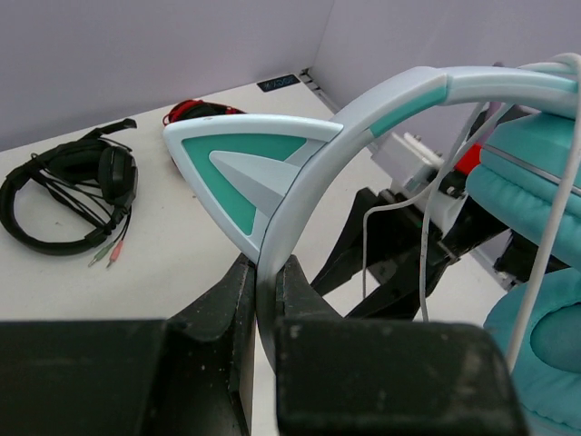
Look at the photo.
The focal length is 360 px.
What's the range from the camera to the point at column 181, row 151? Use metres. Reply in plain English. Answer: Measured from the camera, the point at column 181, row 151 is 0.111 m away.
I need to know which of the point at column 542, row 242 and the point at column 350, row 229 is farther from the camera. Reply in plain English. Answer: Depth comparison of the point at column 542, row 242 and the point at column 350, row 229: the farther is the point at column 350, row 229.
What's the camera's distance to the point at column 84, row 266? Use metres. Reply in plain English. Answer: Looking through the camera, the point at column 84, row 266 is about 0.506 m away.
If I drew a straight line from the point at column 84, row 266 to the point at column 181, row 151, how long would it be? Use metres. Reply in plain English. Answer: Going straight from the point at column 84, row 266 to the point at column 181, row 151 covers 0.477 m.
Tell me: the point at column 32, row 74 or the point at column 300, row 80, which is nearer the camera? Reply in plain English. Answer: Measured from the camera, the closer of the point at column 32, row 74 and the point at column 300, row 80 is the point at column 32, row 74.
